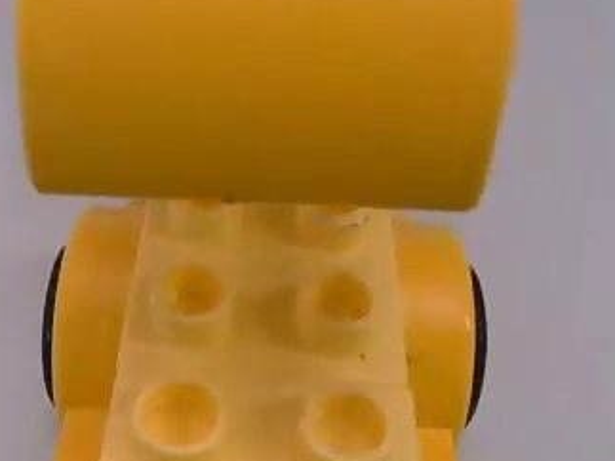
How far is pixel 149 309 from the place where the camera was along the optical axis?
0.258ft

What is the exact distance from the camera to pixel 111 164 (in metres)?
0.058

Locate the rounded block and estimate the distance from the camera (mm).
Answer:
(269,25), 54 mm

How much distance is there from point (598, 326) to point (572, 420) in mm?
22

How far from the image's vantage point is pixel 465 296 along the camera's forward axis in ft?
0.308

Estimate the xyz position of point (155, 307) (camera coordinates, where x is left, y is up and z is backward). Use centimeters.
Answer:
(1.6, -0.8, -7.8)

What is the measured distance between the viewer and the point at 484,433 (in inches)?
4.78

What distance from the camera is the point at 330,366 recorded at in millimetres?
75

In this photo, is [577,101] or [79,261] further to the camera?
[577,101]

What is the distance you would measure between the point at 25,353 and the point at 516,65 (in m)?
0.141

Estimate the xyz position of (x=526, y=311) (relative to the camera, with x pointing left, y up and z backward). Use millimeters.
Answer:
(-40, -15, -141)

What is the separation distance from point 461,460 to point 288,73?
83mm

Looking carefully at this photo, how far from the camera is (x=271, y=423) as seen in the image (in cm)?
7.0

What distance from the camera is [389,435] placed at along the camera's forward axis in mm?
70

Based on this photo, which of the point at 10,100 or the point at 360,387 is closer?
the point at 360,387

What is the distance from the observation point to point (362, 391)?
0.237 feet

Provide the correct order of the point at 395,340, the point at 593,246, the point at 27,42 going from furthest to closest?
the point at 593,246, the point at 395,340, the point at 27,42
